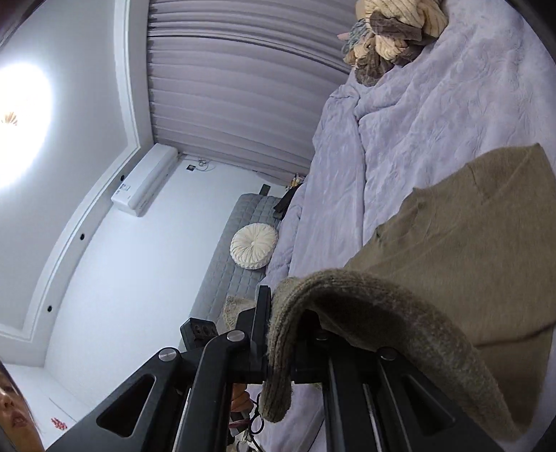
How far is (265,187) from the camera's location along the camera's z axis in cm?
237.1

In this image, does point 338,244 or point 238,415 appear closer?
point 238,415

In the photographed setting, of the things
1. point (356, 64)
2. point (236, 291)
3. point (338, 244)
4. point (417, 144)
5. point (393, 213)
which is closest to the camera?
point (417, 144)

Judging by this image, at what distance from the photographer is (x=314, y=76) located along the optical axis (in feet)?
4.51

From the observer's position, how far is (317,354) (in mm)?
71

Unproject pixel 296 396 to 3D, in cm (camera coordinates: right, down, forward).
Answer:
(4.4, 38.1, 38.7)

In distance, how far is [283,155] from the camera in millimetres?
2128

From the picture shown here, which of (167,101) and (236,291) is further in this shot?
(167,101)

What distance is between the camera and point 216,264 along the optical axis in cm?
162.2

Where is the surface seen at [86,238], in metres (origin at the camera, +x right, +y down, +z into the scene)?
(-1.802, 0.092, 1.494)

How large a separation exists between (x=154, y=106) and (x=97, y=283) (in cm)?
184.3

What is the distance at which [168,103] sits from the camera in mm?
1792

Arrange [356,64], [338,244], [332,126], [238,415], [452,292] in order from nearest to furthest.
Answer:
1. [452,292]
2. [238,415]
3. [338,244]
4. [356,64]
5. [332,126]

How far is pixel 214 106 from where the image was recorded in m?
1.77

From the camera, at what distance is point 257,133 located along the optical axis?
1.95 meters

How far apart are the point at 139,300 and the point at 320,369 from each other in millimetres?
1866

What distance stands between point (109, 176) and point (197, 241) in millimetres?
1177

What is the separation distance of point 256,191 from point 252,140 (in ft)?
1.81

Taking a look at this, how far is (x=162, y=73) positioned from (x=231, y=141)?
1.04 m

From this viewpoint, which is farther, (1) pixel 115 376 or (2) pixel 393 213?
(1) pixel 115 376

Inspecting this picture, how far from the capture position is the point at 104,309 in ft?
4.31

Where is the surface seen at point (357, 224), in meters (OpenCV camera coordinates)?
(0.181, -0.004, 0.481)

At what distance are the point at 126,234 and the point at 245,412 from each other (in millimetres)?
2023
